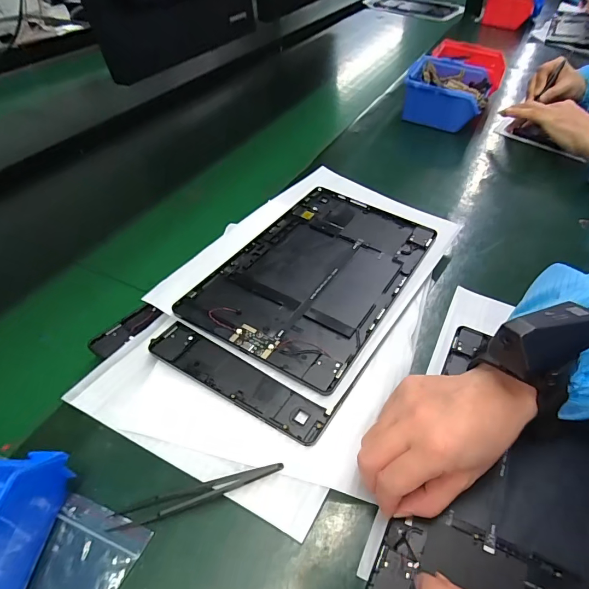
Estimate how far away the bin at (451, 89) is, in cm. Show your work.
Opposite edges: (404, 94), (489, 94)
Physical size across the line of sight ≈ 14.6 cm
Size in the image = 489 − 404 = 85 px
Focal length ≈ 380 px
Depth = focal length × physical size / size in the image = 380 × 14.6 / 85 = 65.3 cm
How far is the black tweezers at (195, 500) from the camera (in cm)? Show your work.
Opposite edges: (113, 521), (282, 469)
Physical size across the line of sight ≈ 11.9 cm
Size in the image = √((282 − 113)² + (521 − 469)²) = 177 px
Depth = focal length × physical size / size in the image = 380 × 11.9 / 177 = 25.5 cm
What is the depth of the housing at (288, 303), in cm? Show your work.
Opposite edges: (351, 200), (248, 356)
Physical size across the line of sight ≈ 18.8 cm
Size in the image = √((351 − 248)² + (356 − 200)²) = 187 px
Depth = focal length × physical size / size in the image = 380 × 18.8 / 187 = 38.2 cm
